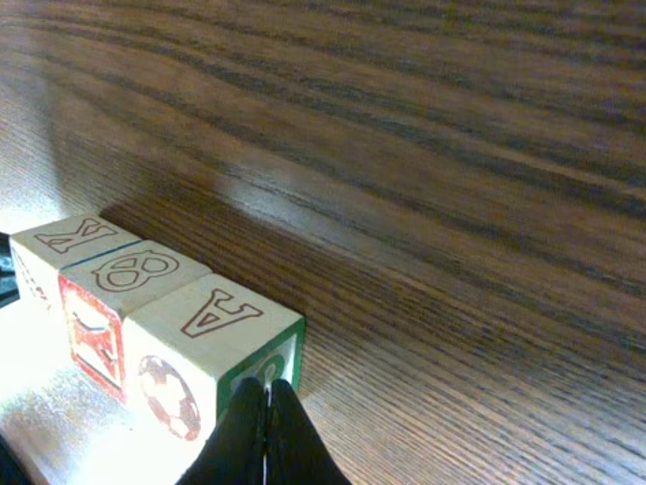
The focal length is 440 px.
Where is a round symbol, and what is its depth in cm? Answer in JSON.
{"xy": [167, 394], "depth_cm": 10.0}
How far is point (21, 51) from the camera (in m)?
0.162
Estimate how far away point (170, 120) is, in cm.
11.9
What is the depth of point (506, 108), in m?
0.068
